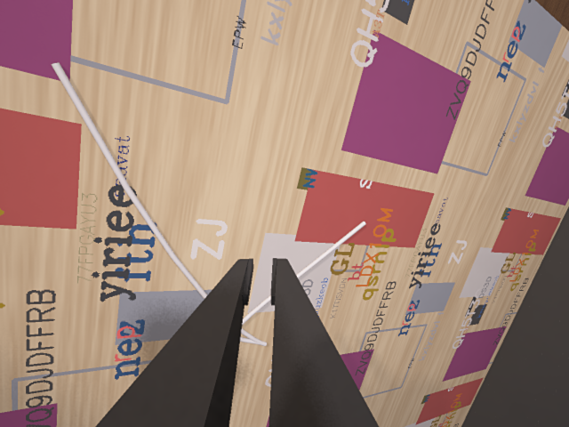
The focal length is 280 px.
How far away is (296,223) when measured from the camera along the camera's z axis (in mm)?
264

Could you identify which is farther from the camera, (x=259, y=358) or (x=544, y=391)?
(x=544, y=391)

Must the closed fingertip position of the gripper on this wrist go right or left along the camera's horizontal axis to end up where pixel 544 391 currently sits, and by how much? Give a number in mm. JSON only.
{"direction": "right", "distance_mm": 462}

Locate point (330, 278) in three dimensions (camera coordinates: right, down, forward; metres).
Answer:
(0.050, 0.071, 0.304)

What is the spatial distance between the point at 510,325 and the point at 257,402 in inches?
20.33

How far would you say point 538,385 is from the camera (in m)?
0.50

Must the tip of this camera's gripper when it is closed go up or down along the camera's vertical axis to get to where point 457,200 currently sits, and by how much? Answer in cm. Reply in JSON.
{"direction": "up", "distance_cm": 3.9}

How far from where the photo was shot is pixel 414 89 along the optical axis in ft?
0.89

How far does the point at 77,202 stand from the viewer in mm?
187

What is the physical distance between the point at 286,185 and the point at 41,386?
0.807ft

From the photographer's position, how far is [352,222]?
0.958 feet

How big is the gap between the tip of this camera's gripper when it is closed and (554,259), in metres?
0.61

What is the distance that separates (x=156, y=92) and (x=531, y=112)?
0.44 meters

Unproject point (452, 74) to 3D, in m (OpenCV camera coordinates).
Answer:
(0.171, -0.141, 0.285)

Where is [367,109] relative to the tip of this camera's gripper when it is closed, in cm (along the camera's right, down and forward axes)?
(8.6, -11.7, 12.7)

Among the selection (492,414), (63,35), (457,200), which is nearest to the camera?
(63,35)

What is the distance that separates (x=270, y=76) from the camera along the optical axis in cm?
21.2

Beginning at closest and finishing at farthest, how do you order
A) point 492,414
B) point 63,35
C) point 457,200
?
point 63,35 < point 457,200 < point 492,414

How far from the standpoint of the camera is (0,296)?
18.5 cm

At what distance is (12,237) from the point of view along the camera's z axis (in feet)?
0.58

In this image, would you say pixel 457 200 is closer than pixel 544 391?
Yes

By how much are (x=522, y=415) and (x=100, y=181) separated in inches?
29.64

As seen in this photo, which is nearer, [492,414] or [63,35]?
[63,35]

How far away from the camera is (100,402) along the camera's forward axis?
0.783 ft

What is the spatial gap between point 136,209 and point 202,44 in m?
0.12

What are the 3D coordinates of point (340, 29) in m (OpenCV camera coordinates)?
(0.044, -0.145, 0.223)

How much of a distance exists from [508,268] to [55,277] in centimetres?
59.7
